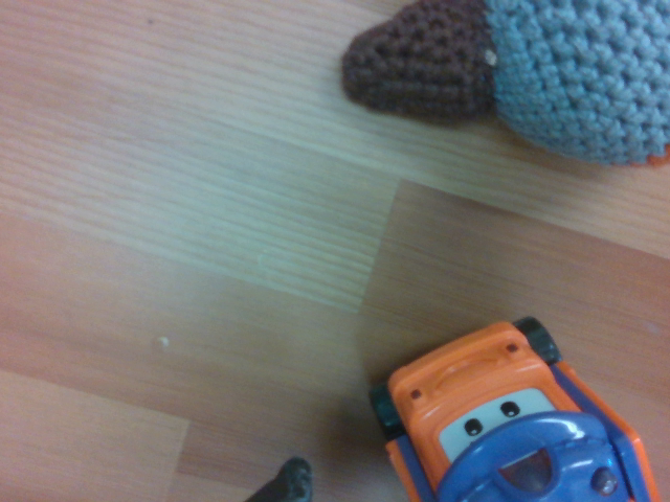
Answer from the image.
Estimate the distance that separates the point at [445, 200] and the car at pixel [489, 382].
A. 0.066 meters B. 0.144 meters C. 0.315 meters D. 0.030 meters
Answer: A
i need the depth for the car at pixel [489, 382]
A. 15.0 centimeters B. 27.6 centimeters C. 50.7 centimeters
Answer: A
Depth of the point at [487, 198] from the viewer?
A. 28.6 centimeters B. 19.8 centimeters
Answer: B
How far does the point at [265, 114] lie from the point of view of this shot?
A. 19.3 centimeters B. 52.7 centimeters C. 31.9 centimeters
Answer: A
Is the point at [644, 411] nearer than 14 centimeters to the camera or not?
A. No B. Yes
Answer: A
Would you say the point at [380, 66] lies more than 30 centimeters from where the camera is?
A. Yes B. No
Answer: B
